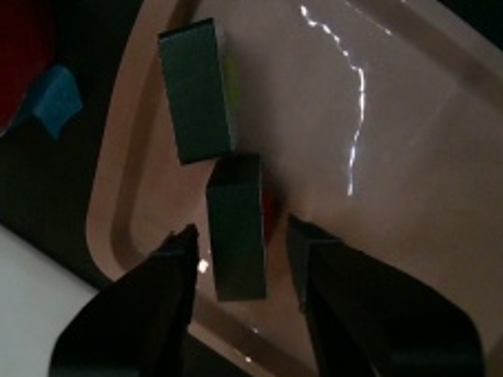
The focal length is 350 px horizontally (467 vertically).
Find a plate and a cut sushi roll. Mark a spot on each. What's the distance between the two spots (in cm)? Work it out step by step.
Plate: at (395, 180), depth ≈ 15.5 cm
Cut sushi roll: at (202, 92), depth ≈ 12.6 cm
Gap across the image ≈ 8.8 cm
Depth gap = 15.5 − 12.6 = 2.9 cm
Total distance = √(gap across the image² + depth gap²) = √(8.8² + 2.9²) = 9.3 cm
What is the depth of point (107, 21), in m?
0.15
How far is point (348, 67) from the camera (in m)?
0.15
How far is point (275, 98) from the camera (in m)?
0.15
